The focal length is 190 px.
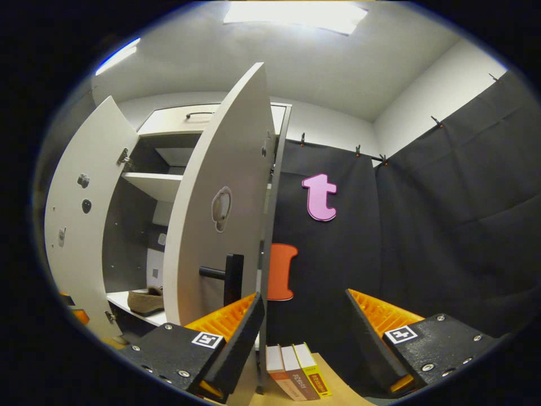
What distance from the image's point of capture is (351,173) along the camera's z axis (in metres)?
0.962

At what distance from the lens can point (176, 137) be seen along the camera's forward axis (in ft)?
1.646

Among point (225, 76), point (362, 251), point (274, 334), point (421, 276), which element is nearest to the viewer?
point (421, 276)

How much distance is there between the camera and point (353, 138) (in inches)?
64.65

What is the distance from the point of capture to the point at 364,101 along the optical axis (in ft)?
5.041

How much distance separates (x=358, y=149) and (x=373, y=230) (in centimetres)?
62.7

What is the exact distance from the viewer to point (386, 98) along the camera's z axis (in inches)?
53.54

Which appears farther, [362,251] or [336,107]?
[336,107]

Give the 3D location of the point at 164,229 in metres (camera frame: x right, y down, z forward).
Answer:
(-0.474, 0.128, 0.700)

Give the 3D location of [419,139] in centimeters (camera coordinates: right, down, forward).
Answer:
(76.2, -39.5, 65.6)

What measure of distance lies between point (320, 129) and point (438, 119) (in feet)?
3.789

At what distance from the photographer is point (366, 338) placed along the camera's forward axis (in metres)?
0.058

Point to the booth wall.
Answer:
(472, 214)

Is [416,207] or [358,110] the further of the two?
[358,110]

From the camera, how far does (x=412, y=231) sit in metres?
0.617

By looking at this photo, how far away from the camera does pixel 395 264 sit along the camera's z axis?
25.89 inches

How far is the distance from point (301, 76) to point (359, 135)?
963 mm

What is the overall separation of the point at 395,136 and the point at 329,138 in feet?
2.145
